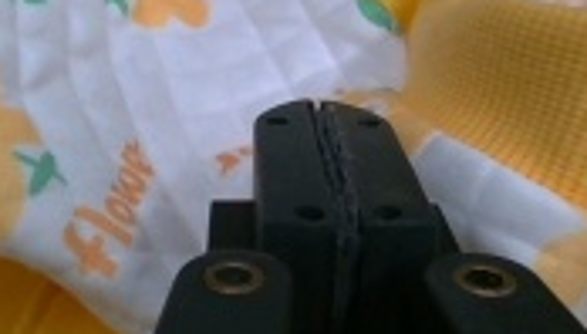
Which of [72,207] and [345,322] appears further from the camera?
[72,207]

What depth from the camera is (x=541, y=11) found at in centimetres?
10.2

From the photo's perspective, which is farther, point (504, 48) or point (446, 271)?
point (504, 48)

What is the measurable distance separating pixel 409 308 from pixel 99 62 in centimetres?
8.0

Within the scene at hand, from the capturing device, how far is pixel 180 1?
0.16 metres

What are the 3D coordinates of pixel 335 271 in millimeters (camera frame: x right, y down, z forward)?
(4, 11, 79)

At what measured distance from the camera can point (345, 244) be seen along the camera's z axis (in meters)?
0.08

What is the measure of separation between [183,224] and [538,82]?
5.7 centimetres

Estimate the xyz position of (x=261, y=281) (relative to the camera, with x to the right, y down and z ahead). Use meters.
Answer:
(-0.003, 0.011, 0.070)

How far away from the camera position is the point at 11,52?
125 mm

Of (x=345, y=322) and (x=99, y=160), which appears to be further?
(x=99, y=160)

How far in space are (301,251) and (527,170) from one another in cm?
4.3

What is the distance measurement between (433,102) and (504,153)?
0.053ft

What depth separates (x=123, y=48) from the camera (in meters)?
0.14

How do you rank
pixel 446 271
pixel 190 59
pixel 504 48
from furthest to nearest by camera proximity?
pixel 190 59, pixel 504 48, pixel 446 271

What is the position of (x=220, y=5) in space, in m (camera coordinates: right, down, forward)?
(-0.016, -0.036, 0.162)

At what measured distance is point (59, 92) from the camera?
120 mm

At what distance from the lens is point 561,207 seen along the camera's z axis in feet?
0.33

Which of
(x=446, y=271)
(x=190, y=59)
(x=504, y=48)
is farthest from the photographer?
(x=190, y=59)

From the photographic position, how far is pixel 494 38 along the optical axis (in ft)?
0.36

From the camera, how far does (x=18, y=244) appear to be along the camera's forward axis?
111mm

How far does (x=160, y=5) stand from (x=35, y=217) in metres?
0.07
